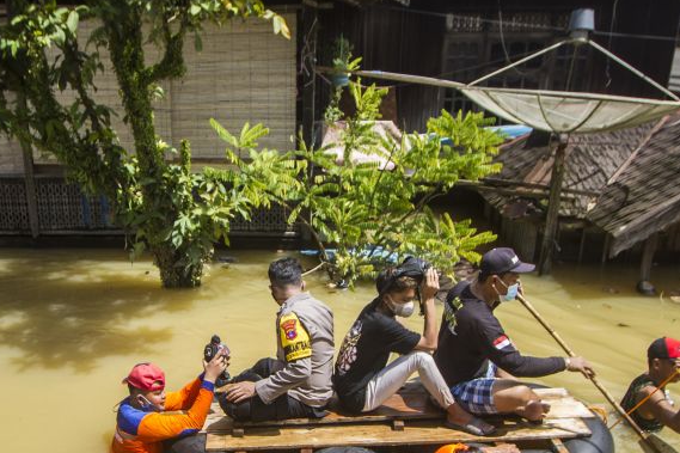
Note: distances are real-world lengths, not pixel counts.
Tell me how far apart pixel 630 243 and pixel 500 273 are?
4.07 meters

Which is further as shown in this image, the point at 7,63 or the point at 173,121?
the point at 173,121

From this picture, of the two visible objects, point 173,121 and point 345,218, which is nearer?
point 345,218

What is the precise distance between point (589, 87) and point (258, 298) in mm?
8771

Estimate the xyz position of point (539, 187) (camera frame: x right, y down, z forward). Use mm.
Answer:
(2703, -491, 10351)

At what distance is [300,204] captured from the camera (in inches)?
340

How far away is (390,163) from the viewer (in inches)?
421

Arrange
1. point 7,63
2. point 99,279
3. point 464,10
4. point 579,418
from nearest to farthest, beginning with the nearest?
point 579,418, point 7,63, point 99,279, point 464,10

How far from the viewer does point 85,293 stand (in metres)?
8.78

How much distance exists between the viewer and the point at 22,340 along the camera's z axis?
7351 millimetres

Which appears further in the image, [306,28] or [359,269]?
[306,28]

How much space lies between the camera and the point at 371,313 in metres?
5.10

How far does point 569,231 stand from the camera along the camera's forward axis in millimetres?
10544

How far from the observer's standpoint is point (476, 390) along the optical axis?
17.6ft

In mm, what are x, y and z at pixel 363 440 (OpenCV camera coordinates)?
(165, 1515, 4985)

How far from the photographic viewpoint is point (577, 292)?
942 centimetres

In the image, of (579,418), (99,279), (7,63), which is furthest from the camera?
(99,279)

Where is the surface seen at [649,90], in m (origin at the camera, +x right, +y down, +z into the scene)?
(5.82, -2.50, 14.77)

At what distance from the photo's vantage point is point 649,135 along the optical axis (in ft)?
37.6

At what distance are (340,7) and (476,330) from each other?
20.8 feet

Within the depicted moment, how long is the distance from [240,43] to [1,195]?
165 inches

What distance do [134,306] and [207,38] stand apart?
4014 millimetres

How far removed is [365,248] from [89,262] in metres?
4.23
